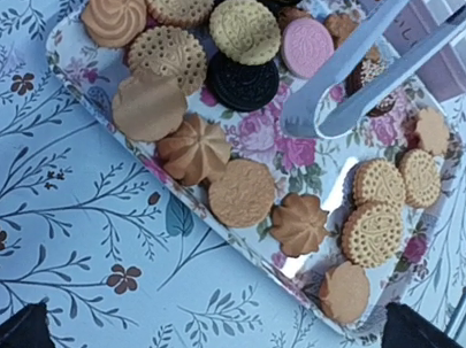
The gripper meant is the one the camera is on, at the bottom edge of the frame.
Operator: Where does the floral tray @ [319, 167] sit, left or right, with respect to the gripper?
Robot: From what I can see, right.
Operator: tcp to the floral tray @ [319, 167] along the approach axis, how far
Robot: About 0.164 meters along the axis.
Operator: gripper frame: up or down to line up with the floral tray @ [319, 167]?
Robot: For pointing at the floral tray @ [319, 167], the required vertical shift in gripper coordinates is down.
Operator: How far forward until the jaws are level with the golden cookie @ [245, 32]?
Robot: That'd be 0.182 meters.
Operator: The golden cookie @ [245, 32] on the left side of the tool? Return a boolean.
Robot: False
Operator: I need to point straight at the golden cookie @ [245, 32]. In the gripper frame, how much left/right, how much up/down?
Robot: The gripper should go 0.018 meters to the right and 0.041 meters up.
